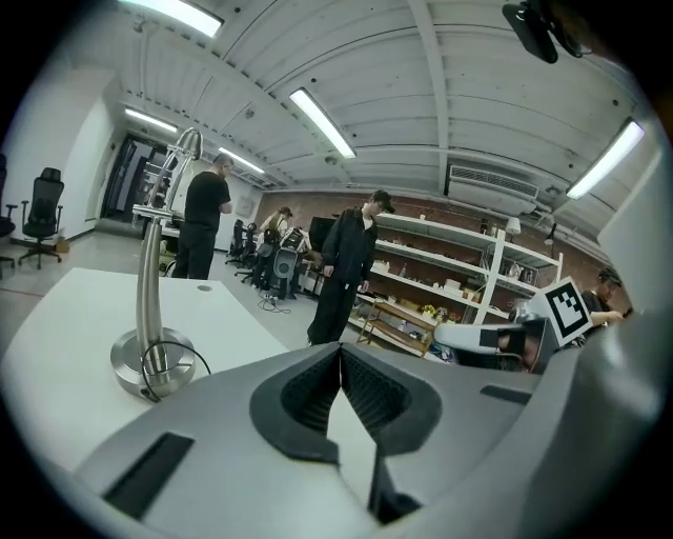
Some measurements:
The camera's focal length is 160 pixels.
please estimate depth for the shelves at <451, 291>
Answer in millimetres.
1859 millimetres.

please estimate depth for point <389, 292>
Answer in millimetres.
2515 millimetres.

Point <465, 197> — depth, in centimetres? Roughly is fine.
197 centimetres.

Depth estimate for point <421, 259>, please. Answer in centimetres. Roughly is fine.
230 centimetres.

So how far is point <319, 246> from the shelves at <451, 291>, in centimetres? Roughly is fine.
243 centimetres.

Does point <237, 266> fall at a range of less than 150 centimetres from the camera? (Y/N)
N.

